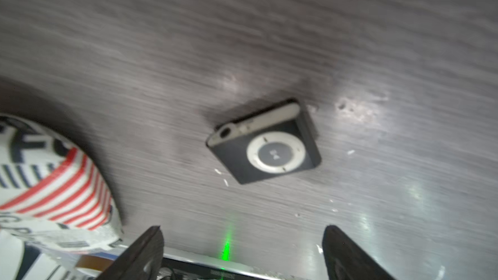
The gripper is over the red-striped tube at column 38, row 179 and must go to the small dark square player at column 268, row 145. Which way across the image should it move, left or right?
1. left 2. right
=> 2
In the picture, if the red-striped tube at column 38, row 179 slid a little to the left, would the sideways gap between the red-striped tube at column 38, row 179 and the small dark square player at column 268, row 145 widen?
1. yes 2. no
=> 1
